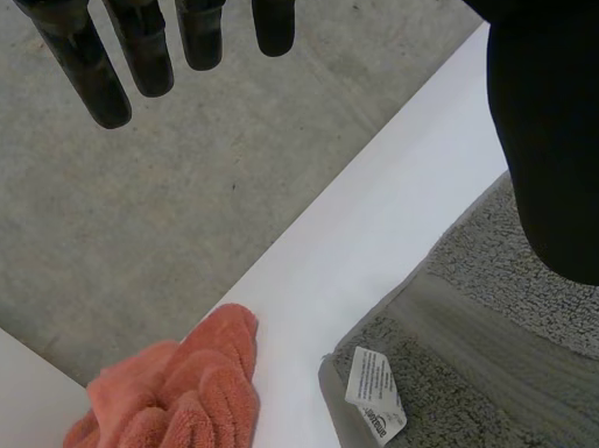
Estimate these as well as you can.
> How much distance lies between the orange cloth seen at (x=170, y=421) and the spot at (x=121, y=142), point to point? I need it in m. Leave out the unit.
0.426
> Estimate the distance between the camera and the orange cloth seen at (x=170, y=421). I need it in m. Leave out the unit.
0.300
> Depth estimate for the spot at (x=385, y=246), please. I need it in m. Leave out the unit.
0.388
